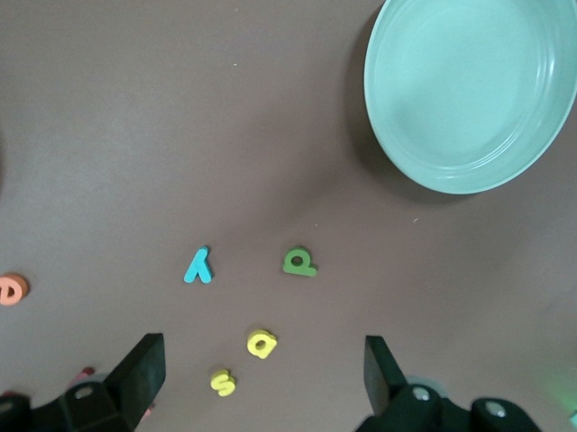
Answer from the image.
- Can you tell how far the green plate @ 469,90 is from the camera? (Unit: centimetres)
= 31.1
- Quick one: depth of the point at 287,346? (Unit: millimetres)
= 354
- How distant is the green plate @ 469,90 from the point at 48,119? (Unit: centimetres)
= 35.4
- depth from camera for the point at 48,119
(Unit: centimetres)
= 26.9
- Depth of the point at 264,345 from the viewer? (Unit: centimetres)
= 34.5
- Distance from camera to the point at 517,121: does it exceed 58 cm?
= No.
